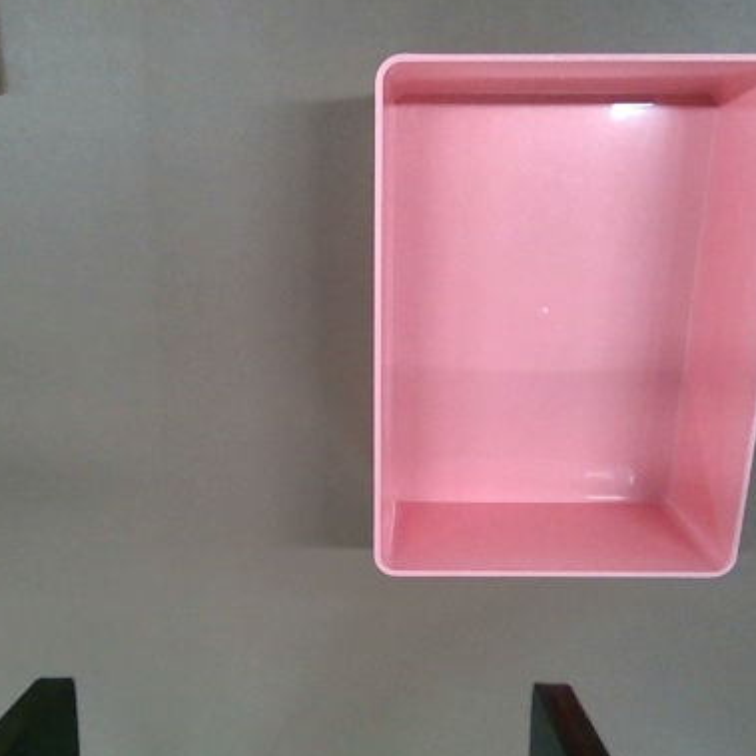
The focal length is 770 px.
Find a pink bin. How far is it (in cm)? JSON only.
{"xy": [583, 210], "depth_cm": 53.8}
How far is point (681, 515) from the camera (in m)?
0.574
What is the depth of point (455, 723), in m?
0.668
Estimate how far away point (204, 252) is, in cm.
55.4
